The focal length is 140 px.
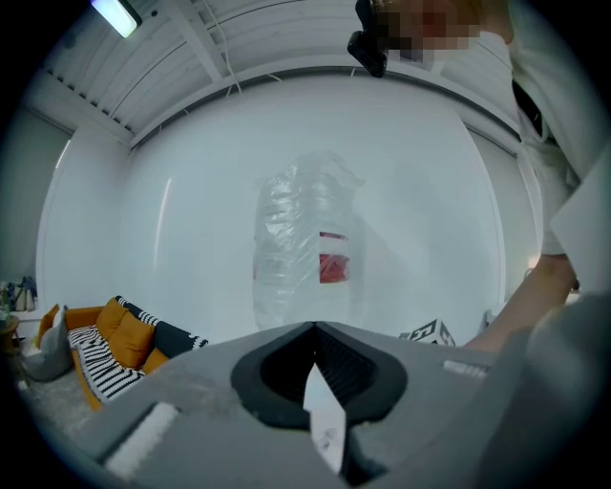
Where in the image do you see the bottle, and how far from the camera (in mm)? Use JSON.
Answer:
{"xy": [300, 239], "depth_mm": 267}

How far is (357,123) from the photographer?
712mm

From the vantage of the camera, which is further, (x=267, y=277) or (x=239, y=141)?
(x=239, y=141)

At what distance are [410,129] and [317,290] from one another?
1145 millimetres

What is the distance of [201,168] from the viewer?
2.664 ft

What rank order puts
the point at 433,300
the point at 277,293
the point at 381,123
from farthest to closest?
the point at 381,123 → the point at 433,300 → the point at 277,293

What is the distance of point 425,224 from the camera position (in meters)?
0.597

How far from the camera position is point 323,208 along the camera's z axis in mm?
278

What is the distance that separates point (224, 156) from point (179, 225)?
56.0cm

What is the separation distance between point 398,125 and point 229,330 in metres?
1.594

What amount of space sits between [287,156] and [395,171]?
59.6 cm

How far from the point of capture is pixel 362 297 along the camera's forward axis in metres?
0.592

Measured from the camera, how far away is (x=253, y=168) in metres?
0.747

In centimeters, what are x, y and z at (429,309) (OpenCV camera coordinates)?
(57.4, 30.8, 54.1)

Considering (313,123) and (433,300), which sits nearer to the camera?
(433,300)

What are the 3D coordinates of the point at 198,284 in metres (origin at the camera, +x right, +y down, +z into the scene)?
(-0.650, 0.223, 0.703)

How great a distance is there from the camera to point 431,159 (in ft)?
2.070

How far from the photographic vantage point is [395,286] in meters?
0.580
